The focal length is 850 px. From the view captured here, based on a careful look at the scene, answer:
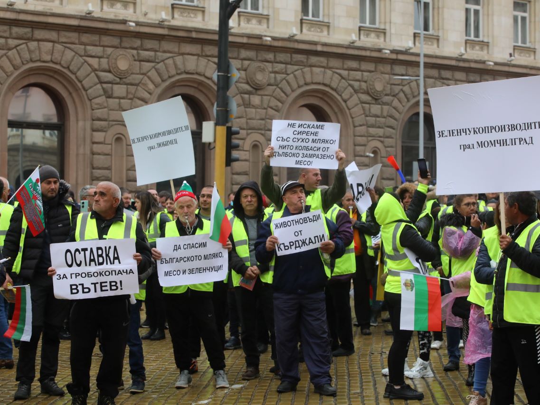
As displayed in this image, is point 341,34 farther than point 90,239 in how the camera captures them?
Yes

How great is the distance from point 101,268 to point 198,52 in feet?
61.6

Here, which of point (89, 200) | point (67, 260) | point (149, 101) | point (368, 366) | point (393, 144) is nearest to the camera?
point (67, 260)

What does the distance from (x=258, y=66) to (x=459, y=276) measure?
18625mm

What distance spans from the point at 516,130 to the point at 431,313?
2366mm

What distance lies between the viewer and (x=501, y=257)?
259 inches

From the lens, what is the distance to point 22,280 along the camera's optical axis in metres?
8.45

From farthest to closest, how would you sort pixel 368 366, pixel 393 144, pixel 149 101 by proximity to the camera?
pixel 393 144
pixel 149 101
pixel 368 366

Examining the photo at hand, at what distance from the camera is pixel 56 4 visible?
23.3 m

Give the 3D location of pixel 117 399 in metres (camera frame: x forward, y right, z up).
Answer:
(8.36, -1.50, -1.92)

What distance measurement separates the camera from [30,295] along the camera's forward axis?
8.26 metres

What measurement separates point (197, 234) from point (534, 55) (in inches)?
1090

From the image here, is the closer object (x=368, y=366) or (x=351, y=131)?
(x=368, y=366)

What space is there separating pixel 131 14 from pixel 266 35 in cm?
449

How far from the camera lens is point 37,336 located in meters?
8.41

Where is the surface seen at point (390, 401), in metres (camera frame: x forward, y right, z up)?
(8.03, 1.14, -1.88)

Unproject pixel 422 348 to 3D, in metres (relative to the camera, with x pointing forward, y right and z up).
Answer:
(9.10, 1.64, -1.56)

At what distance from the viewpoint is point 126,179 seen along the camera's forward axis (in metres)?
24.3

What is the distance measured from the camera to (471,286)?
7.73 meters

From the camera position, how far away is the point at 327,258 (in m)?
8.45

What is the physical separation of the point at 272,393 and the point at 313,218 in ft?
5.90

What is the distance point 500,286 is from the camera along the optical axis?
6563mm

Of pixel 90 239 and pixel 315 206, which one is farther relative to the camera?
pixel 315 206
